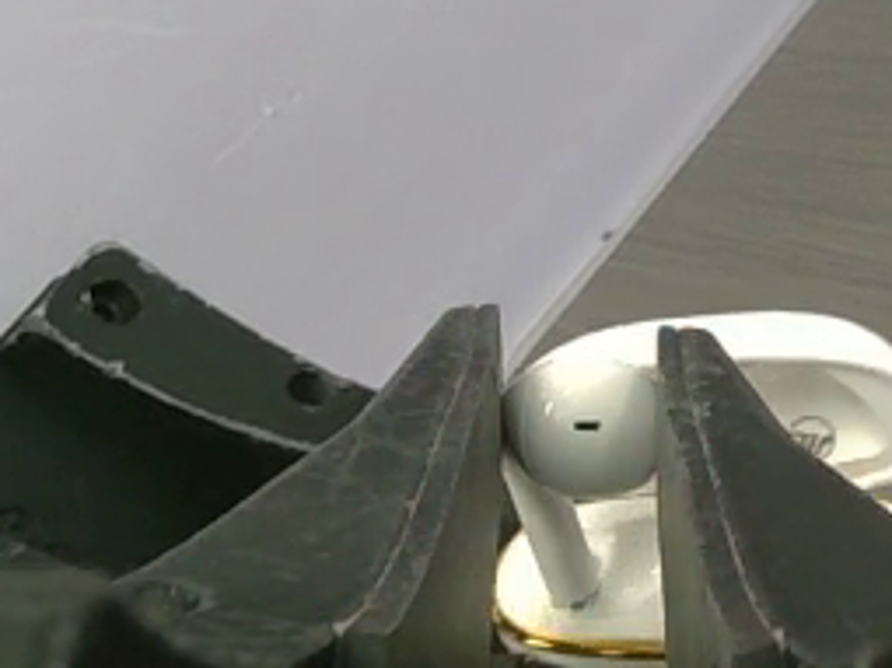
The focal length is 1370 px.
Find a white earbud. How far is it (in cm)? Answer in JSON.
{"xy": [575, 417], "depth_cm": 14.5}
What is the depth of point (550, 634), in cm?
15.9
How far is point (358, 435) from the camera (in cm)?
11.0
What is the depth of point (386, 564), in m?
0.084
